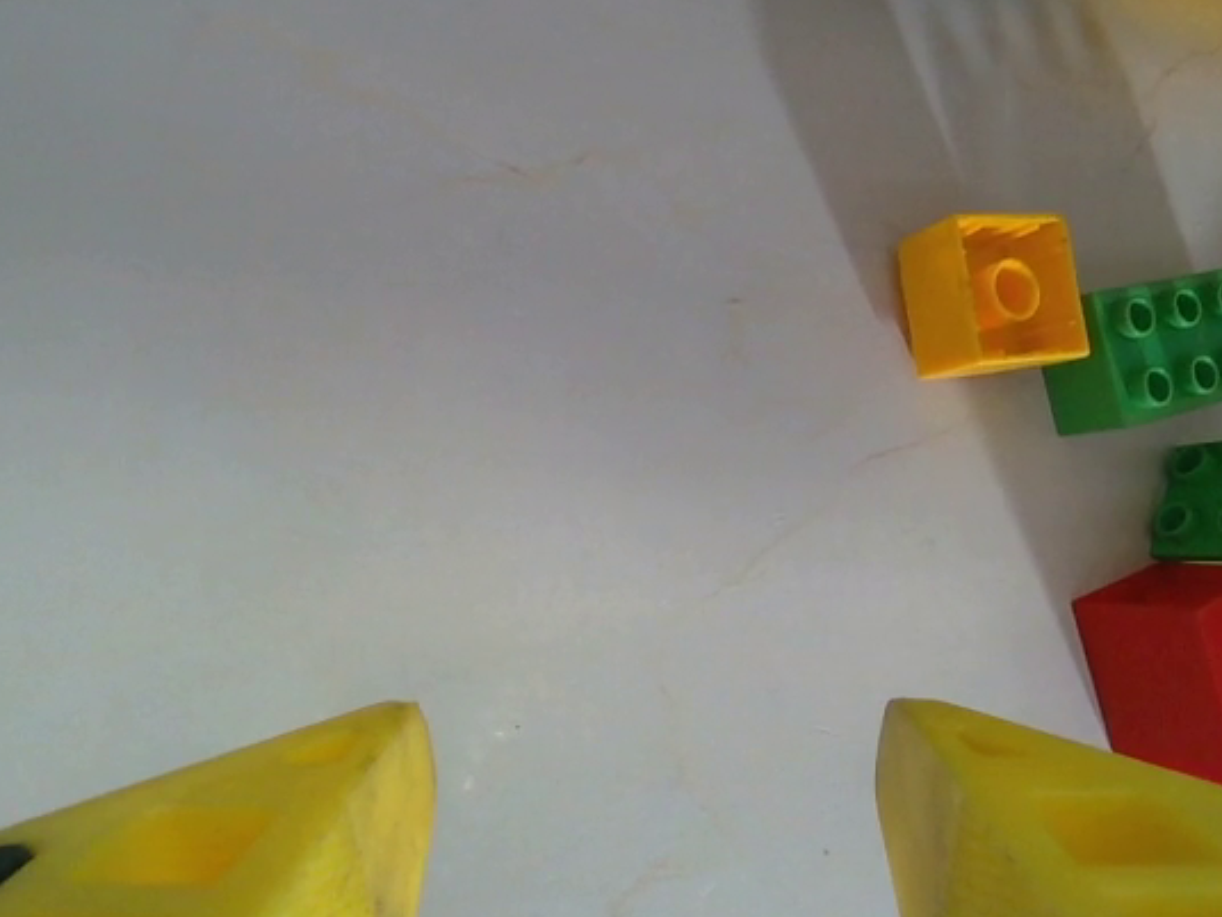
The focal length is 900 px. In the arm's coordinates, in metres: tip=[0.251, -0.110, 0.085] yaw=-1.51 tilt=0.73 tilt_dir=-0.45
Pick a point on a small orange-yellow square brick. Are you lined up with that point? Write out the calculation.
Small orange-yellow square brick: at (990, 288)
Going straight down, the gripper lands at: (493, 679)
Error right in the picture ≈ 0.098 m
Error up in the picture ≈ 0.075 m
Picture right, in the arm's axes = (cos(yaw), sin(yaw)) = (cos(-1.51), sin(-1.51)) = (0.061, -0.998)
Picture up, in the arm's axes = (-sin(yaw), cos(yaw)) = (0.998, 0.061)
Move = error right × picture right + error up × picture up = 0.098 × (0.061, -0.998) + 0.075 × (0.998, 0.061) = (0.081, -0.093) m
Target = tip + move = (0.251, -0.110) + (0.081, -0.093) = (0.332, -0.203) m
Length of the move = √(0.081² + (-0.093)²) = 0.123 m
Lined up (within 0.02 m)? 0.123 ≥ 0.02, so no
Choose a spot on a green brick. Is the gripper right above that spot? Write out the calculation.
Green brick: at (1198, 341)
Going straight down, the gripper lands at: (493, 679)
Error right in the picture ≈ 0.162 m
Error up in the picture ≈ 0.069 m
Picture right, in the arm's axes = (cos(yaw), sin(yaw)) = (cos(-1.51), sin(-1.51)) = (0.061, -0.998)
Picture up, in the arm's axes = (-sin(yaw), cos(yaw)) = (0.998, 0.061)
Move = error right × picture right + error up × picture up = 0.162 × (0.061, -0.998) + 0.069 × (0.998, 0.061) = (0.079, -0.157) m
Target = tip + move = (0.251, -0.110) + (0.079, -0.157) = (0.330, -0.267) m
Length of the move = √(0.079² + (-0.157)²) = 0.176 m
Lined up (within 0.02 m)? 0.176 ≥ 0.02, so no
